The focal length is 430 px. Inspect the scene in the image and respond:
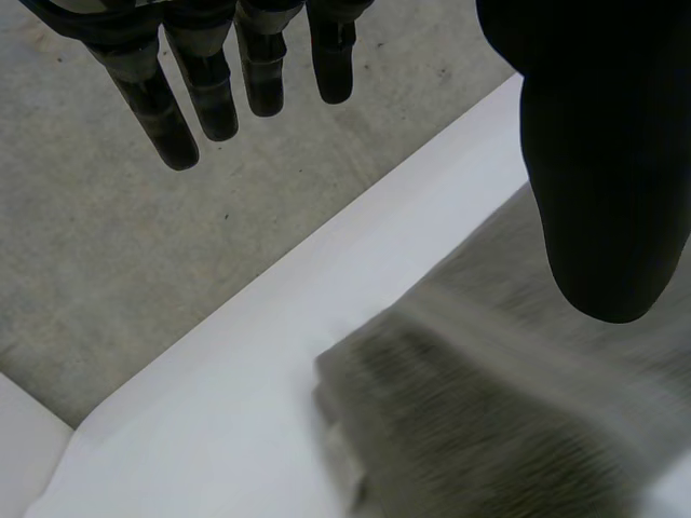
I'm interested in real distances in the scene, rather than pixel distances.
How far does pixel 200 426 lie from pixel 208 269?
0.967ft

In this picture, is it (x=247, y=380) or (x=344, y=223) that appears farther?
(x=344, y=223)

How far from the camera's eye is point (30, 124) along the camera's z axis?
1.719 ft

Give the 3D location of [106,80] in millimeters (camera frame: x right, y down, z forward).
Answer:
(-309, -235, 540)

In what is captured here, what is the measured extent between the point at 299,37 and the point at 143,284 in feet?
1.379

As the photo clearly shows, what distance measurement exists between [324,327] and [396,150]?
399 millimetres

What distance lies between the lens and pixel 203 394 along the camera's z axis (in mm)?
425

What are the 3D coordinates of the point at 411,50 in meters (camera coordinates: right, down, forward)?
(0.103, -0.336, 0.666)

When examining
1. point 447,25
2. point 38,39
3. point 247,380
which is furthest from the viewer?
point 447,25

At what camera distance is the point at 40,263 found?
1.821ft

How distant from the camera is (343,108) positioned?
25.46 inches

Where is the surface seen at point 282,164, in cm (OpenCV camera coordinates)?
(-9.6, -14.7, 63.4)

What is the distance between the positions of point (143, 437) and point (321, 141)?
1.495 ft

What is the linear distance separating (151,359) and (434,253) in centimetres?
46.1

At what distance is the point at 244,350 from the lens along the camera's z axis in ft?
1.476

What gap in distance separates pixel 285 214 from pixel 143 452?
370mm

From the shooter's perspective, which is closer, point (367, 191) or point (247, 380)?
point (247, 380)

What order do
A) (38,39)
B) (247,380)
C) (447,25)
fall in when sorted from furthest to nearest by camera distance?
(447,25) → (38,39) → (247,380)

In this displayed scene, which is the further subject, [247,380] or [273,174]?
[273,174]

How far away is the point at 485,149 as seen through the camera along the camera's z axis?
503 mm

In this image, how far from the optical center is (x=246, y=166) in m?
0.618

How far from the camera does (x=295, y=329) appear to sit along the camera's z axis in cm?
41.8

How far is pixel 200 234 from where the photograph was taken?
2.015 ft
